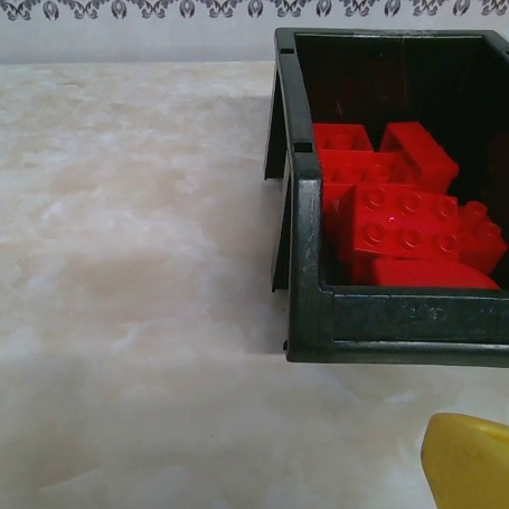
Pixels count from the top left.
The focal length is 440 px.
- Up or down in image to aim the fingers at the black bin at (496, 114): up
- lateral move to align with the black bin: right 14.5cm
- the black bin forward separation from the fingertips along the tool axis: 16.2cm
